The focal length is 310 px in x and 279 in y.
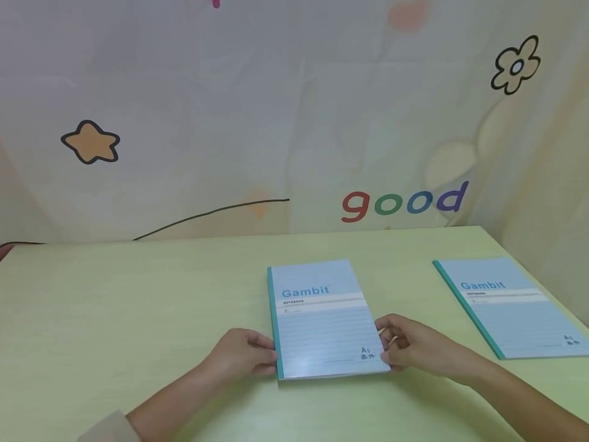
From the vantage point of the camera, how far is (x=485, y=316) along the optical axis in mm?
529

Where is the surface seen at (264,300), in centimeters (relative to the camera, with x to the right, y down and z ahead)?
(-5.5, 15.8, 56.0)

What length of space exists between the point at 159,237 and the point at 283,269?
28.4 centimetres

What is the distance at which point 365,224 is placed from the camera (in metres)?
0.698

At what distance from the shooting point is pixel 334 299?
0.495 metres

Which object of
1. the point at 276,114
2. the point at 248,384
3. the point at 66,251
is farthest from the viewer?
the point at 66,251

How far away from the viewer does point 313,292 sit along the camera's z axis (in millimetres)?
508

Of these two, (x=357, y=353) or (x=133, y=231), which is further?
(x=133, y=231)

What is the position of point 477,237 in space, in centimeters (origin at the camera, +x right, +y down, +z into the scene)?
(38.0, 4.0, 69.6)

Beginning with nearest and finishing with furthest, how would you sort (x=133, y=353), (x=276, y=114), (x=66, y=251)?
1. (x=133, y=353)
2. (x=276, y=114)
3. (x=66, y=251)

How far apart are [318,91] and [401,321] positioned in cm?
40.7

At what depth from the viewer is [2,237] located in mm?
592

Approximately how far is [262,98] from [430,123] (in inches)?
12.05

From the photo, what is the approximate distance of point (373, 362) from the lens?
419 mm

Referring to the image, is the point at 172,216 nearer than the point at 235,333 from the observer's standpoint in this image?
No

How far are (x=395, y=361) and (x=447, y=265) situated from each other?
0.284 meters

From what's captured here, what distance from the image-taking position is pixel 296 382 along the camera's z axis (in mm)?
419

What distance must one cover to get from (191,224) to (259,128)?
0.860ft

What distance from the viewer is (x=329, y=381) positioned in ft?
1.388

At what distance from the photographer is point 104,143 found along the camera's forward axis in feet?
1.611

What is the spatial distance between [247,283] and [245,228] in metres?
0.138

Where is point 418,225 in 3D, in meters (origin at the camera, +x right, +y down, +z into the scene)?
(0.267, 0.011, 0.712)

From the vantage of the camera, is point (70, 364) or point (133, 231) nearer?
point (70, 364)
